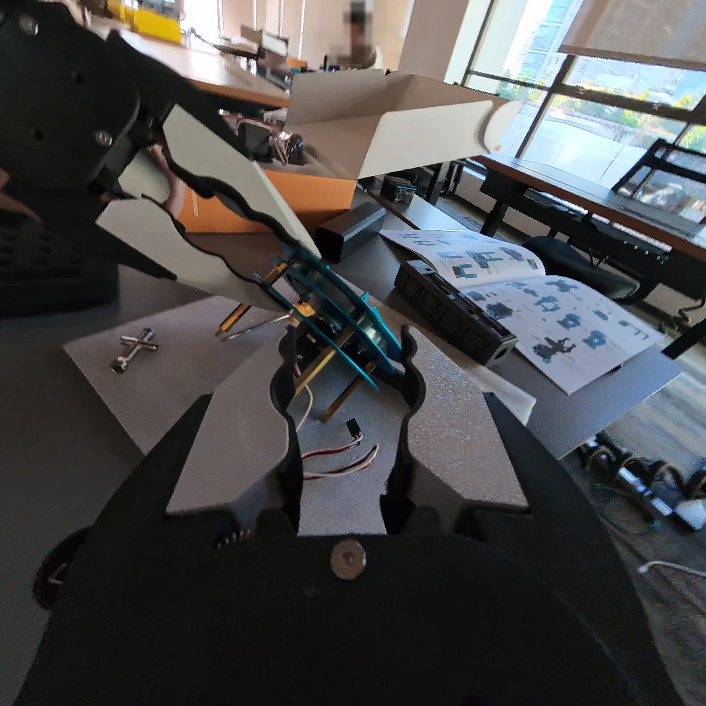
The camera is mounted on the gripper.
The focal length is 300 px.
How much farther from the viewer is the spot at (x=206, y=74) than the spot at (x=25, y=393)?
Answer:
104.2 centimetres
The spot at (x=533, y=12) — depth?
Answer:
293.0 centimetres
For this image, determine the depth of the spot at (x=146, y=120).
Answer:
14.5 centimetres
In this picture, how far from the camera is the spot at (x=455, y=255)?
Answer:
50.0 centimetres
